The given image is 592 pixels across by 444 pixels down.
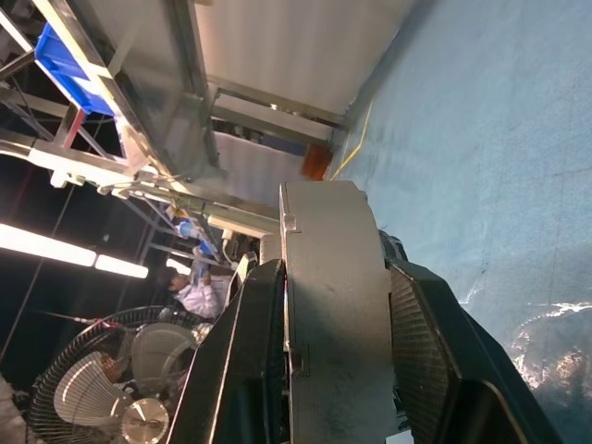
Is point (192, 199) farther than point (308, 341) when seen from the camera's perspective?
Yes

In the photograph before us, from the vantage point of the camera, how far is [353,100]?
89.2 cm

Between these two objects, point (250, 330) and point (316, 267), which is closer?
point (250, 330)

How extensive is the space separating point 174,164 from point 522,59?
2.406 ft

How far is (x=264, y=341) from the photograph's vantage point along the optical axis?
6.5cm

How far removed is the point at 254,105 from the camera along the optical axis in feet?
3.16

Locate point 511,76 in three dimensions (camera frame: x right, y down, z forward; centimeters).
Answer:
(15.6, -10.4, 25.5)

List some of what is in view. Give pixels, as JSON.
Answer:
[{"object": "person", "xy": [196, 293]}]

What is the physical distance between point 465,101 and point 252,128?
0.75 metres

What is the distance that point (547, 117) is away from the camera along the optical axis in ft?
0.69

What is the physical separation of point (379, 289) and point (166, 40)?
0.73 meters

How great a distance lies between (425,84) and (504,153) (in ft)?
0.72

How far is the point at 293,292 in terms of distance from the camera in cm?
8.5

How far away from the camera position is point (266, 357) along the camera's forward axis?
6.3 cm

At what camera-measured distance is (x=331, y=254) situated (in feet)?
0.30

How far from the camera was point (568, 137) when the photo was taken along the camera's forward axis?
0.19 metres

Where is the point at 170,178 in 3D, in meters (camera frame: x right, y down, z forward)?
(-0.282, -0.106, 0.848)

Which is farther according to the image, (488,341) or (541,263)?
(541,263)
